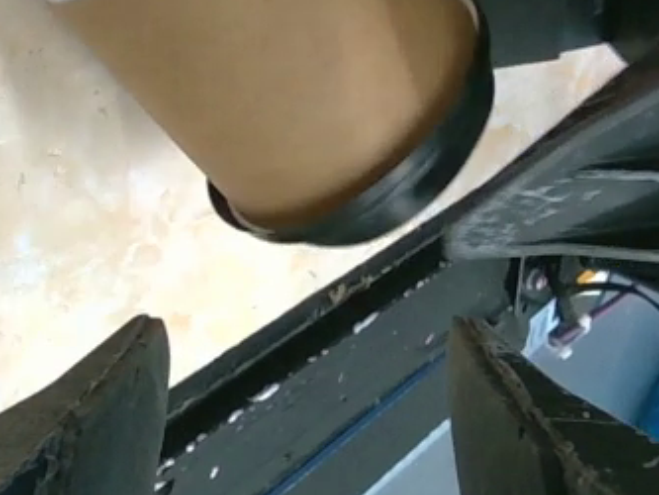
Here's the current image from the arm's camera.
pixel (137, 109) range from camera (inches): 10.1
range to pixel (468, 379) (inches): 5.1
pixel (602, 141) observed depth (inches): 7.5
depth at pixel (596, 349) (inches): 26.7
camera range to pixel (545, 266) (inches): 20.3
